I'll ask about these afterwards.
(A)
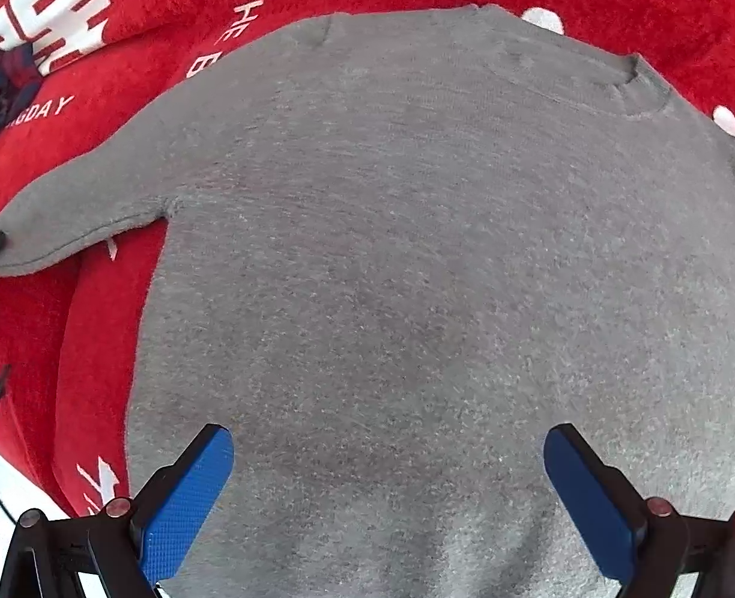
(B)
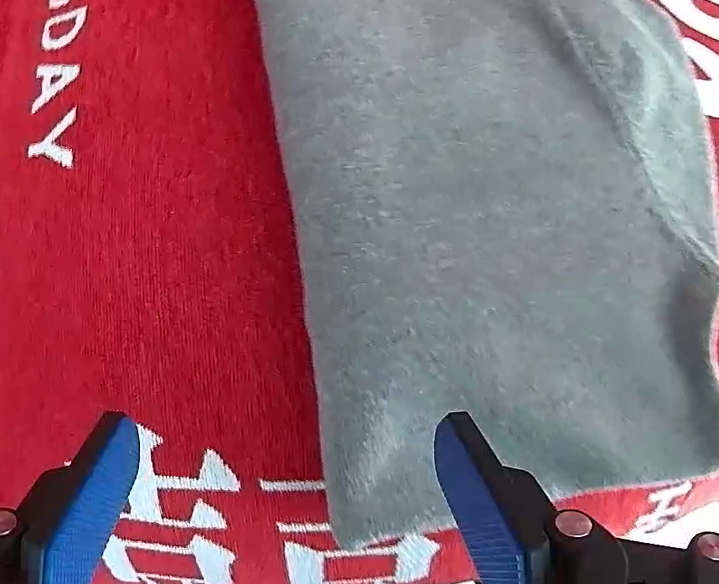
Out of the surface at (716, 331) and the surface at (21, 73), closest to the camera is the surface at (716, 331).
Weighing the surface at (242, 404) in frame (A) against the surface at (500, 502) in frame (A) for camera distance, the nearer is the surface at (500, 502) in frame (A).
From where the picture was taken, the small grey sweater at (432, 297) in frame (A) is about 17 cm away.
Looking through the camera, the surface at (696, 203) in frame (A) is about 17 cm away.
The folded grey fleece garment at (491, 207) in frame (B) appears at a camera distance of 20 cm.
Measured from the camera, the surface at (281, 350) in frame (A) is 17 cm away.
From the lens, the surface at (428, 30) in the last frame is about 21 cm away.
